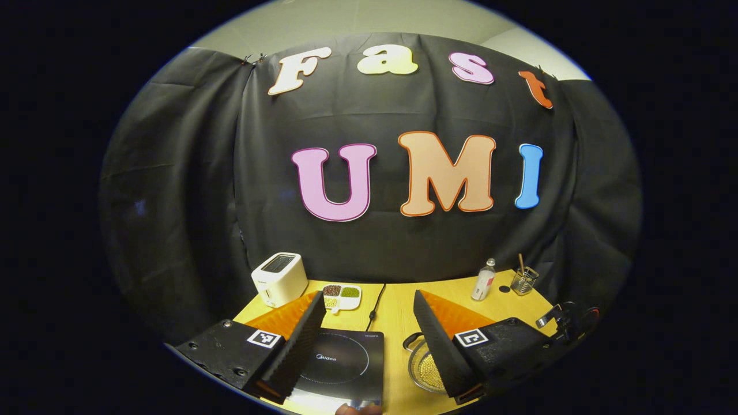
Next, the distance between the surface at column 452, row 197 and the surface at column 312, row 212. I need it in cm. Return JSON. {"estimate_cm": 48.7}
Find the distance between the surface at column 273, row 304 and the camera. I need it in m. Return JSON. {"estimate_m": 0.464}
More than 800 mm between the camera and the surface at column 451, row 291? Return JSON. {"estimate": false}
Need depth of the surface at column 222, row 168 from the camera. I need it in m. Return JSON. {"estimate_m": 0.558}
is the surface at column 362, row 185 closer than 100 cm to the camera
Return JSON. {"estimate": true}
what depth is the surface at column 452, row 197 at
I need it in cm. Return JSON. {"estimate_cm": 56.0}
